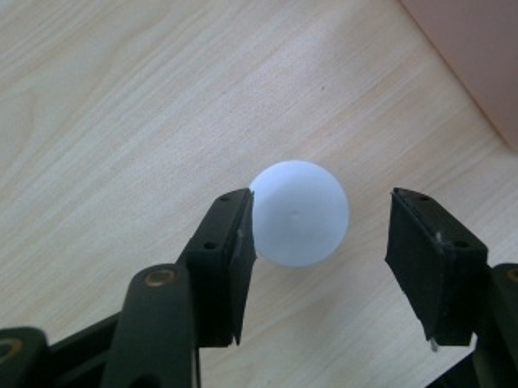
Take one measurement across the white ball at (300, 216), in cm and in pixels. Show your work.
True size ≈ 3.9 cm
Edge pixels: (296, 160), (304, 266)
Size in pixels = √((304 − 296)² + (266 − 160)²) = 106 px
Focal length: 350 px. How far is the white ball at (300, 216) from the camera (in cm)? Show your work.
Depth = focal length × true size ÷ size in pixels = 350 × 3.9 ÷ 106 = 12.9 cm
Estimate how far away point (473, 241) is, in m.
0.074
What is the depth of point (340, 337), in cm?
18.7
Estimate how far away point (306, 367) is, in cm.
18.8
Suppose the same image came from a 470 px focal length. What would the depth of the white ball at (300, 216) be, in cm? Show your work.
Depth = focal length × true size ÷ size in pixels = 470 × 3.9 ÷ 106 = 17.3 cm
